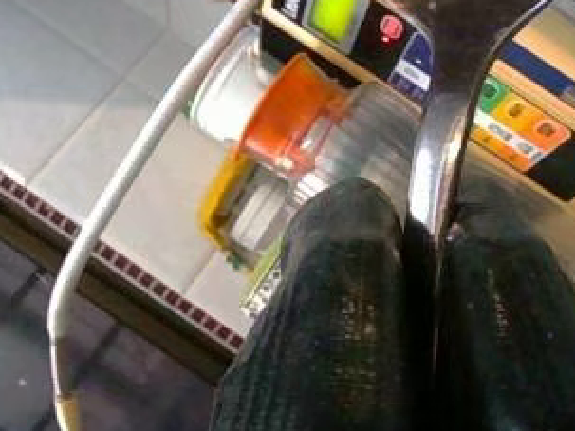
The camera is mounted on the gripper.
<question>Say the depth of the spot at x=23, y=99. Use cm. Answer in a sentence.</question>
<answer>The camera is separated from the spot at x=23, y=99 by 105.8 centimetres.</answer>
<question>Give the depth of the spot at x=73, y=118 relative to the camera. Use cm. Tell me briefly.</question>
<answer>The spot at x=73, y=118 is at a depth of 106.0 centimetres.</answer>
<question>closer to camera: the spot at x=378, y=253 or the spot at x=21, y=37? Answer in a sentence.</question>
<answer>Out of the spot at x=378, y=253 and the spot at x=21, y=37, closest to the camera is the spot at x=378, y=253.</answer>
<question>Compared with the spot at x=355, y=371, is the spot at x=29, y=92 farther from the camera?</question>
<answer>Yes</answer>
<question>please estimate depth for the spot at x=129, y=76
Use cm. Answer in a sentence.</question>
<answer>The spot at x=129, y=76 lies at roughly 108.2 centimetres from the camera.</answer>
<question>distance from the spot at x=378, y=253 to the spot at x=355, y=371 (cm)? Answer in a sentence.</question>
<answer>The direct distance between the spot at x=378, y=253 and the spot at x=355, y=371 works out to 1.6 centimetres.</answer>
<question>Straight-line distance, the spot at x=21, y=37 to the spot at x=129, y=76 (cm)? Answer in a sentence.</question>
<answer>The estimated distance from the spot at x=129, y=76 to the spot at x=21, y=37 is 15.6 centimetres.</answer>
